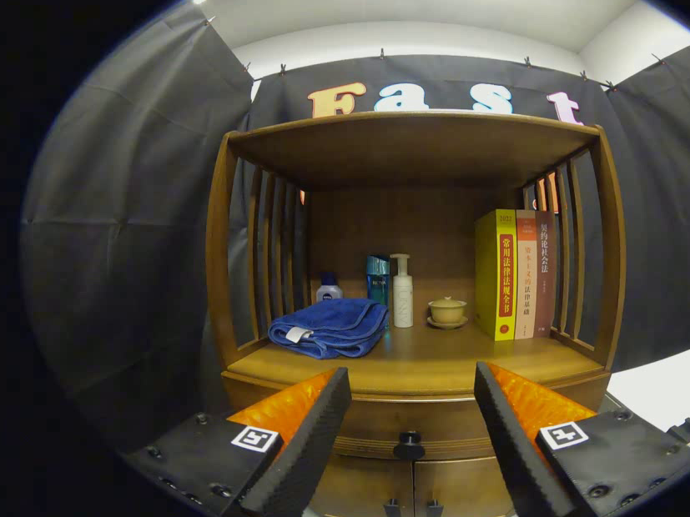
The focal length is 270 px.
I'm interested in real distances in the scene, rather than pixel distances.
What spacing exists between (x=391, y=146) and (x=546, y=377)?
46.2 centimetres

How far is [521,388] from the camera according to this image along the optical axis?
0.295ft

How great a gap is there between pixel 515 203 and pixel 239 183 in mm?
1035

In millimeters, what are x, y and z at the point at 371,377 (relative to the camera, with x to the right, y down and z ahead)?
(28, 181, 333)

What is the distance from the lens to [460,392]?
264 millimetres

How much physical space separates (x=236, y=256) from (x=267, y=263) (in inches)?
25.25

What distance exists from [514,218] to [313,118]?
15.64 inches

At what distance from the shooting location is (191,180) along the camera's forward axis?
34.06 inches

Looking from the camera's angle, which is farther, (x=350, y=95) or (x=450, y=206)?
(x=350, y=95)

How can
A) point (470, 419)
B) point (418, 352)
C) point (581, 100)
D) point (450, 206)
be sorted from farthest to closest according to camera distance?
1. point (581, 100)
2. point (450, 206)
3. point (418, 352)
4. point (470, 419)

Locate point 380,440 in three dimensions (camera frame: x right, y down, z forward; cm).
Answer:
(2.6, 27.1, 28.0)

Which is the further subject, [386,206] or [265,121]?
[265,121]

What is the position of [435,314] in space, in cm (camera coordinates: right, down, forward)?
(18.3, 13.4, 52.8)

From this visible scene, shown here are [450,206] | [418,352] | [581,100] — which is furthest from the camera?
[581,100]

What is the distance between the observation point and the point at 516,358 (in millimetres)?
326

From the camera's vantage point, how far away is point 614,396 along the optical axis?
25.6 cm

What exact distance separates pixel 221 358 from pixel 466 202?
636 millimetres

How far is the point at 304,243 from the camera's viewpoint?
675 mm

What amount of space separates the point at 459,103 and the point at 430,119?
3.009 ft

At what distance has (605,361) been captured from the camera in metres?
0.209

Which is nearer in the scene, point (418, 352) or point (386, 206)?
point (418, 352)

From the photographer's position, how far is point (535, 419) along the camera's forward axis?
0.063 m

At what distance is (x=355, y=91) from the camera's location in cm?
107.7
